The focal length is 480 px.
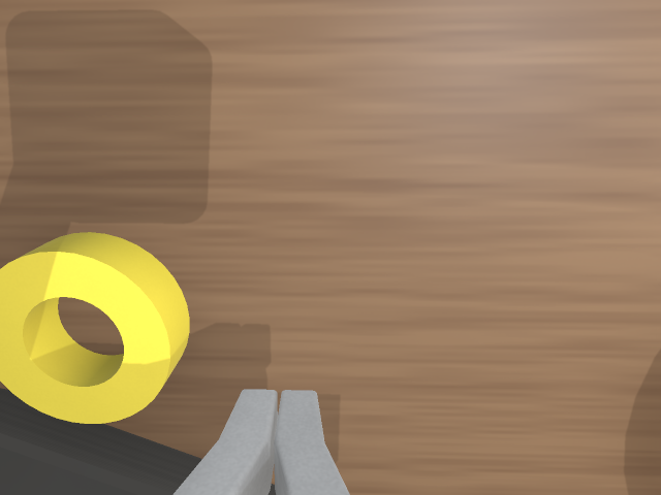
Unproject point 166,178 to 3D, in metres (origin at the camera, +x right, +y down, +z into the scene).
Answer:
(-0.052, -0.022, 0.151)

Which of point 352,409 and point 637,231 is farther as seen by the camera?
point 352,409

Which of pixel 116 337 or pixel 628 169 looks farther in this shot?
pixel 116 337

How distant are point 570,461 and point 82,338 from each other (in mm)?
185

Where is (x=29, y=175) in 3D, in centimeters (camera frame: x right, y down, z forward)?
(-9.6, -2.3, 15.3)

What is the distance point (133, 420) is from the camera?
0.182 meters

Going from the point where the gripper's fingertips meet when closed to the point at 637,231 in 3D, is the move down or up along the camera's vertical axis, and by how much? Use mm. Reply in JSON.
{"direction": "up", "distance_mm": 45}

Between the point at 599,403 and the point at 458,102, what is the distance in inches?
4.67

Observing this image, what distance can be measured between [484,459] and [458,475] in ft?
0.041

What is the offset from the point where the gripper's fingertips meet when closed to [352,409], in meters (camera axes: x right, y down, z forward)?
(0.020, 0.020, 0.063)

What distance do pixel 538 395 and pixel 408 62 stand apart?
0.123 metres

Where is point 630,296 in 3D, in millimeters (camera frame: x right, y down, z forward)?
(98, 16, 157)

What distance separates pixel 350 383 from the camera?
17.3 centimetres

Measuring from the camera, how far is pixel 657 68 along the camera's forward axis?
0.135 metres

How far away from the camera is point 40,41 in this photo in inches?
5.49

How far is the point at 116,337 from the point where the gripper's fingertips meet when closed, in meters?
0.087

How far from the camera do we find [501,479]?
0.184 meters

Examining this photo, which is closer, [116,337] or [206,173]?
[206,173]

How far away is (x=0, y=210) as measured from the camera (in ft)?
0.515

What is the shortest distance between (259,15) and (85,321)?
0.387 ft

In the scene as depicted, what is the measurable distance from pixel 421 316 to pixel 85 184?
0.387 feet

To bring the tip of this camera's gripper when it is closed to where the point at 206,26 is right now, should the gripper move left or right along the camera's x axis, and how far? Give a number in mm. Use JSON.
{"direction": "left", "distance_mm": 23}

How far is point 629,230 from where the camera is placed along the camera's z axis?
0.150 meters

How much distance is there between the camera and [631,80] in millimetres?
136

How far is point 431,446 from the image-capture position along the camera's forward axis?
0.180m
